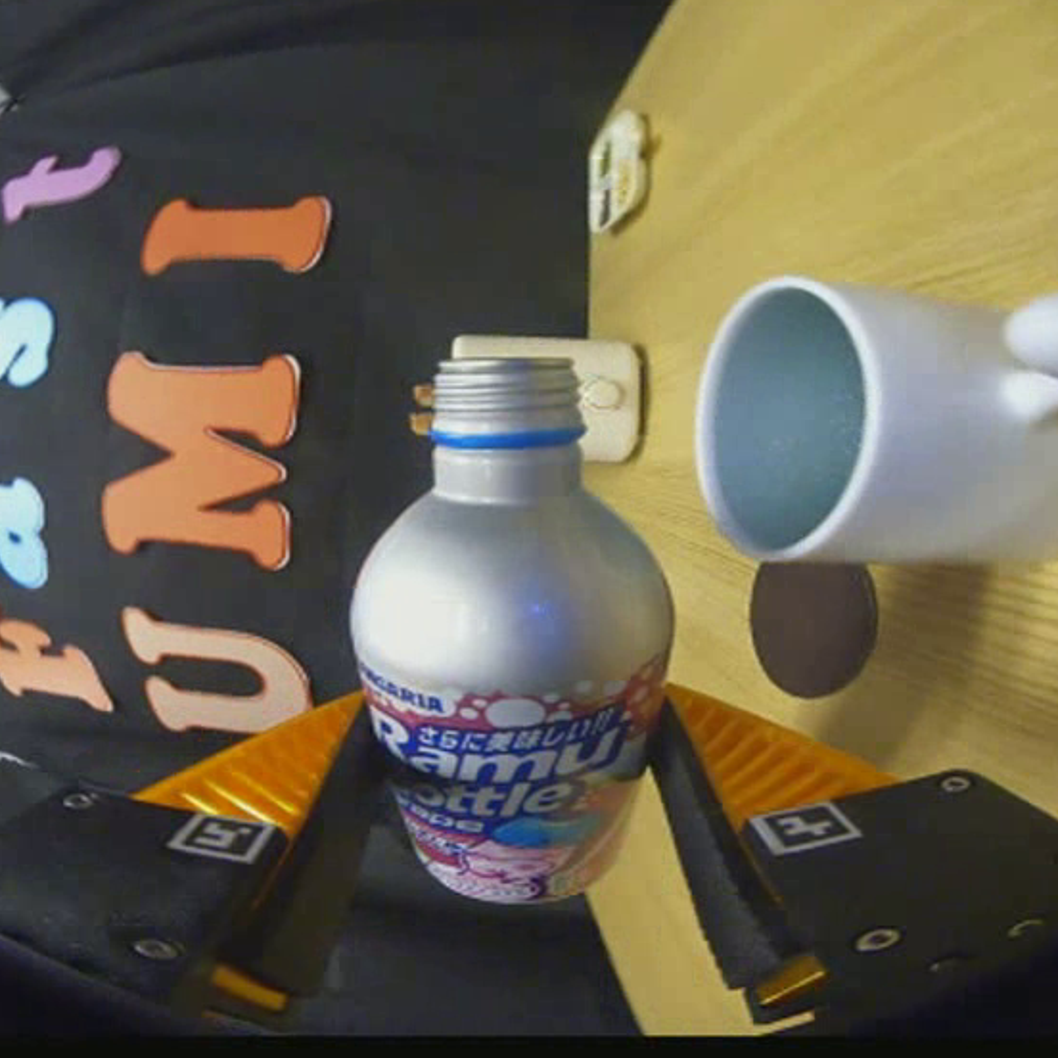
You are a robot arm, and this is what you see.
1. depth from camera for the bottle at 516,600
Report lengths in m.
0.099
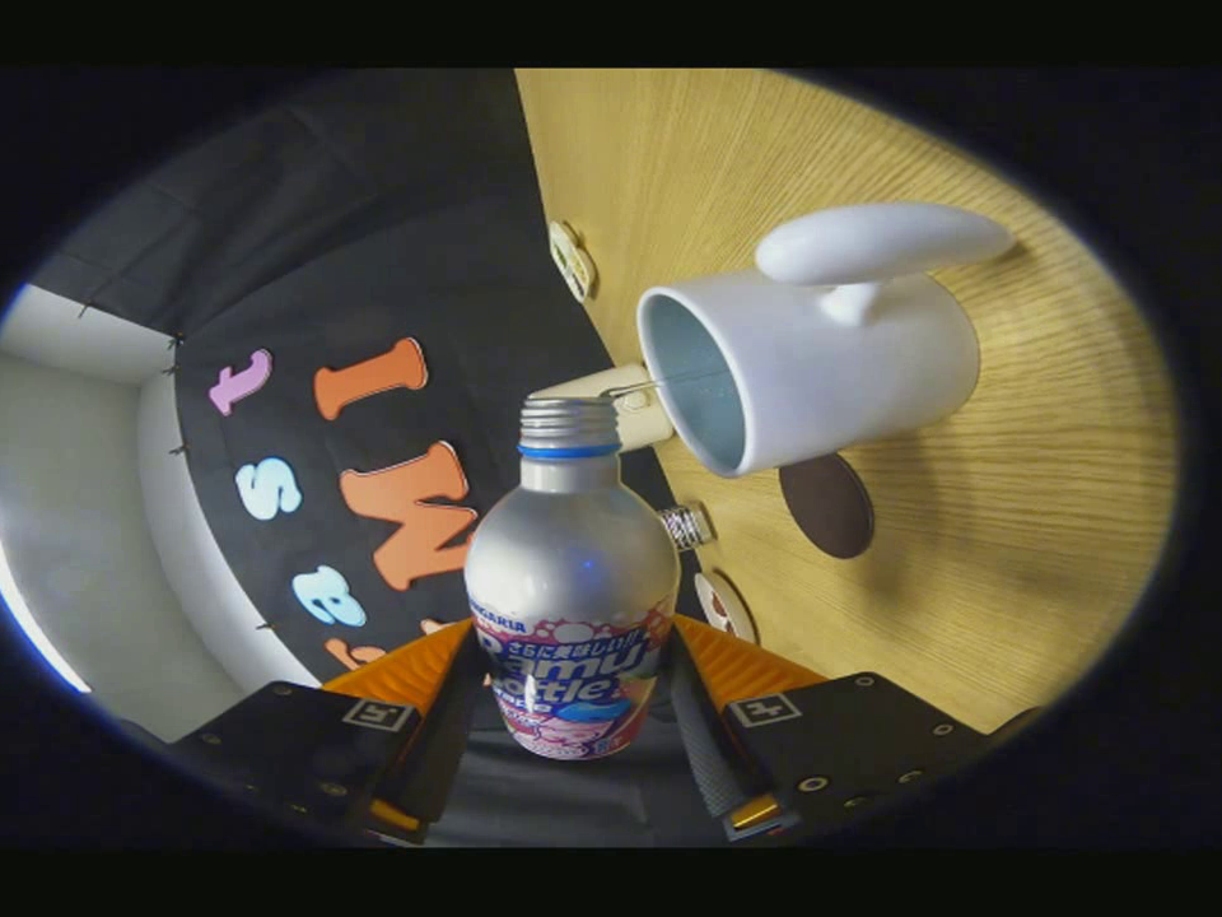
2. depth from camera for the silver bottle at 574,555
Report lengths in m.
0.100
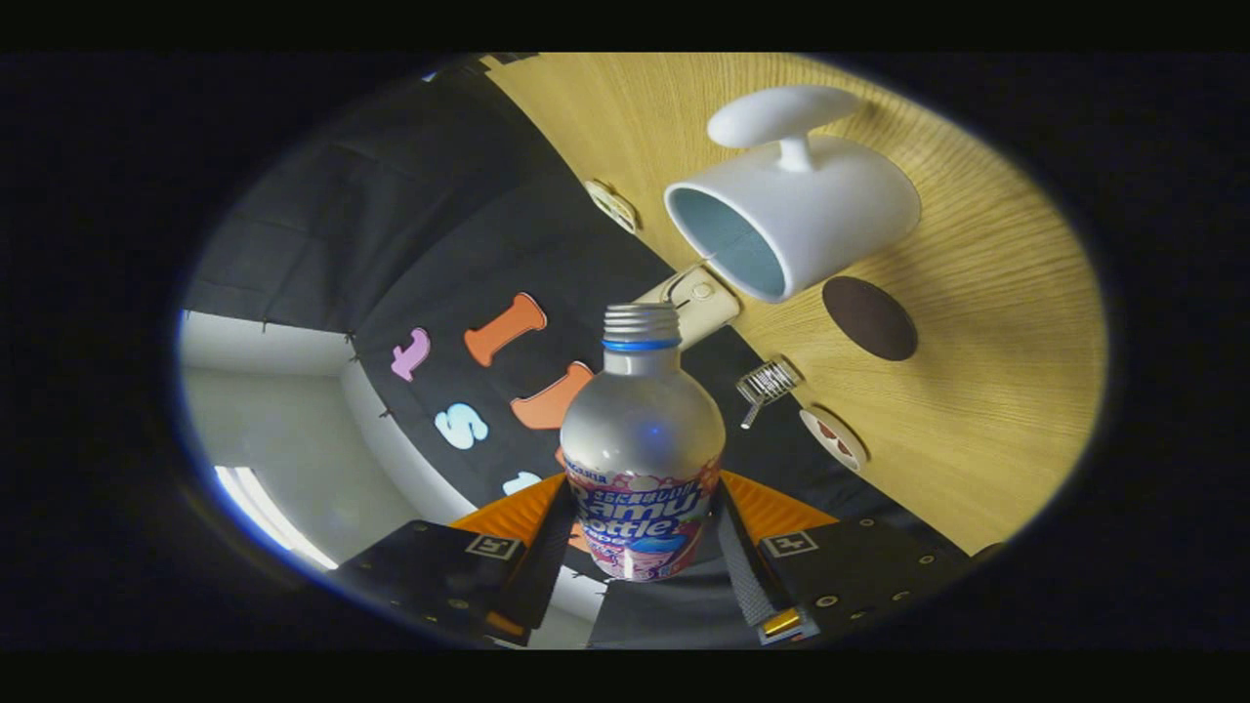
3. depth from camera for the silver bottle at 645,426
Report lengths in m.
0.100
